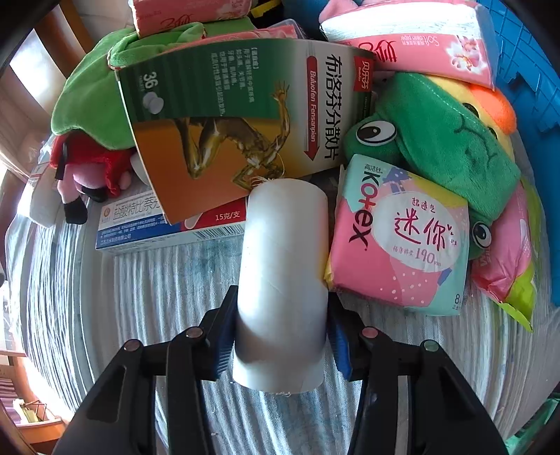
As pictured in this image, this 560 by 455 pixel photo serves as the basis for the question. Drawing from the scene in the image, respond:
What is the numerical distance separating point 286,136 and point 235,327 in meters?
0.102

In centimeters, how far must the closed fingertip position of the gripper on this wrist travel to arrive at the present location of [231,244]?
4.9

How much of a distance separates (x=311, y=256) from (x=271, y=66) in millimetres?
94

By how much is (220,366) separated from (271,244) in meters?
0.058

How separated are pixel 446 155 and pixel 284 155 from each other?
0.091 meters

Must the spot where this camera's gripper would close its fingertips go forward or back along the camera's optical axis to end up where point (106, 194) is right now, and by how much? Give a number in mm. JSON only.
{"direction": "forward", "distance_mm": 34}

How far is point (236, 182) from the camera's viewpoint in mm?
108

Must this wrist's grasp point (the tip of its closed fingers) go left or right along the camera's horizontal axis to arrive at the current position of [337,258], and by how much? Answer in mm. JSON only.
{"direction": "right", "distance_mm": 25}

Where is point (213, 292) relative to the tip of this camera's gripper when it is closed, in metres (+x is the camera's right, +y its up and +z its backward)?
(-0.045, 0.000, -0.006)

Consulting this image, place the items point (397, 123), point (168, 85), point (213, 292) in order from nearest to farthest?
point (168, 85) < point (397, 123) < point (213, 292)

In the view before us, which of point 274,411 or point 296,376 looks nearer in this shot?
point 296,376

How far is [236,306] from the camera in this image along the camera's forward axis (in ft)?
0.333

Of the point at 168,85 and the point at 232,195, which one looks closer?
the point at 168,85

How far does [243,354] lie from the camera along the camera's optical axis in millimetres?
88

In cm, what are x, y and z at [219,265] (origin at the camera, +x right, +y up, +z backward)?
(-4.0, -1.9, -14.0)

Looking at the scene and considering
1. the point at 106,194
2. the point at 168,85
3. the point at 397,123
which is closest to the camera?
the point at 168,85

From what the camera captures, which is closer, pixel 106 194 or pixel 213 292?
pixel 213 292

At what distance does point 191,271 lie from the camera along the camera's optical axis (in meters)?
0.141

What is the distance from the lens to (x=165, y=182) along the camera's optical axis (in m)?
0.087

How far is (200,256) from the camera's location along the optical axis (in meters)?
0.143

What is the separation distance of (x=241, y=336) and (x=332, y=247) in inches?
2.35

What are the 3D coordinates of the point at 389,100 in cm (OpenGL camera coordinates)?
(6.8, 8.5, -10.1)

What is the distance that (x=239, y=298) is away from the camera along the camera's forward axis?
10.0 cm

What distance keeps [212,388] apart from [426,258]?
0.150 metres

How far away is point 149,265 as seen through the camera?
0.144m

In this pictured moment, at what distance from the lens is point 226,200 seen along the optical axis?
112 millimetres

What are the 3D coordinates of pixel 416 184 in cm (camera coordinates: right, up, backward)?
(7.3, 2.8, -9.6)
